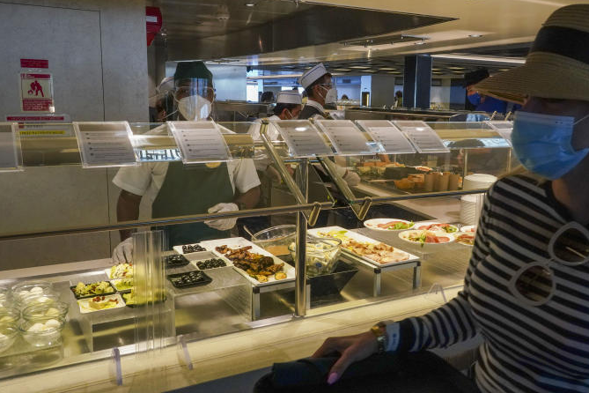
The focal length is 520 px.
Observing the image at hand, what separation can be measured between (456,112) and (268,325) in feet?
18.5

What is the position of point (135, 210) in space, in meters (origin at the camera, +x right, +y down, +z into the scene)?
(-0.63, 0.05, 2.14)

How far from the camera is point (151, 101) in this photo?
4636mm

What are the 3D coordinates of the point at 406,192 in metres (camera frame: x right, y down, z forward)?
(0.50, -0.02, 2.31)

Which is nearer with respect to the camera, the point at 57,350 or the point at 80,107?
the point at 57,350

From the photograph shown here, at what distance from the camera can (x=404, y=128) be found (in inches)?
90.3

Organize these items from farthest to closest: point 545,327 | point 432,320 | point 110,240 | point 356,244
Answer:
point 110,240 > point 356,244 > point 432,320 > point 545,327

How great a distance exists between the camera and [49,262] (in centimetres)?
302

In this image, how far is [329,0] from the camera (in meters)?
3.04

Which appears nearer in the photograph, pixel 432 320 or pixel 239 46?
pixel 432 320

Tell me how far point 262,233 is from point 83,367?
2.86ft

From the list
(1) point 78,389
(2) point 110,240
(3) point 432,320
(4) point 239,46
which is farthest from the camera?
(4) point 239,46

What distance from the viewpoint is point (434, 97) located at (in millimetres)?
24637

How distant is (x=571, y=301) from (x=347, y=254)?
129cm

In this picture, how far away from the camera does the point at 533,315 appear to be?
111 cm

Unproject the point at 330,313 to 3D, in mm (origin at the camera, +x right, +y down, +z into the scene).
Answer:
(144, 455, 2034)

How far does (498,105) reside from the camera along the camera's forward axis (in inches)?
260

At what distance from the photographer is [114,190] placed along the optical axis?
2.05m

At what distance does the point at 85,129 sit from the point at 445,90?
24.1 m

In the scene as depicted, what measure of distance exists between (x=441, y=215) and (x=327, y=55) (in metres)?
6.88

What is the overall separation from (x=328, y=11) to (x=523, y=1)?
3312 millimetres

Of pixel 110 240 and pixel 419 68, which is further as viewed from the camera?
pixel 419 68

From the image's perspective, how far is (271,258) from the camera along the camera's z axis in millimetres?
2134
